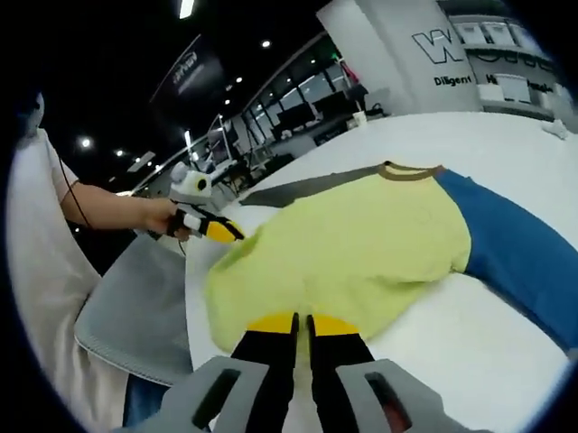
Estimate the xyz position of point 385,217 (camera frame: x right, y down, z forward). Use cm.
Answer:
(11.3, -1.1, 23.4)

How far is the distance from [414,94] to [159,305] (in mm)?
2979

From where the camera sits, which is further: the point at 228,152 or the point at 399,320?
the point at 228,152

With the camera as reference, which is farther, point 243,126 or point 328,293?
point 243,126

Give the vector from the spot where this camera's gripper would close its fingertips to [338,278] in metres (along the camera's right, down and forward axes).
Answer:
(0.029, -0.001, 0.065)

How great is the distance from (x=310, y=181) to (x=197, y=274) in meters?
0.36

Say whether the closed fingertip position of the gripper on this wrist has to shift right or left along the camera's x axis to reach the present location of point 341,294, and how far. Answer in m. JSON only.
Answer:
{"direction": "right", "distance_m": 0.030}

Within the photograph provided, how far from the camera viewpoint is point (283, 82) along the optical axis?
3944 millimetres

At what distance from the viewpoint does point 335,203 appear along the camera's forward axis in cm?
32.4

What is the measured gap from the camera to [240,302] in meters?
0.23

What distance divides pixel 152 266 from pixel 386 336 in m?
0.46

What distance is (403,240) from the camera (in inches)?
7.43

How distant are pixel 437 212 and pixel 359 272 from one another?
127 millimetres

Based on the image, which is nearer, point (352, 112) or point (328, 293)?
point (328, 293)

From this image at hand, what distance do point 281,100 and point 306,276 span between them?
18.297ft

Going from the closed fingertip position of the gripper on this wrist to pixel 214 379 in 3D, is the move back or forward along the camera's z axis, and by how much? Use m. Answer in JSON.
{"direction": "back", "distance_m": 0.083}

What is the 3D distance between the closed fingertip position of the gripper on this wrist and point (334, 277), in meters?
0.07

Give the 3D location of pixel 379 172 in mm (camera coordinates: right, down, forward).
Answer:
(159, -106, 344)

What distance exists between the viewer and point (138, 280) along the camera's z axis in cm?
26.7

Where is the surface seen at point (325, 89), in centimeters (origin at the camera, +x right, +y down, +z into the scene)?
(56.1, -292.7, 330.2)

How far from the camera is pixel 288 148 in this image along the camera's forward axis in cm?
260.9

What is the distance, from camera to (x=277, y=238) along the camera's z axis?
31.6 cm

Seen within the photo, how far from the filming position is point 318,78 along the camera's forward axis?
10.487 feet

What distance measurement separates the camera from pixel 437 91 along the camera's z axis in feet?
4.73

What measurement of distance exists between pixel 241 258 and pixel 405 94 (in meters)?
2.60

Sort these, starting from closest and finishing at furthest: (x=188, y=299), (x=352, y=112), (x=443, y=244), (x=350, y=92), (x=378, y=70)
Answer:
(x=443, y=244) < (x=188, y=299) < (x=378, y=70) < (x=350, y=92) < (x=352, y=112)

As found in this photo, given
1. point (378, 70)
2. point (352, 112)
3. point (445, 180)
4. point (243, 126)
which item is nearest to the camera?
point (445, 180)
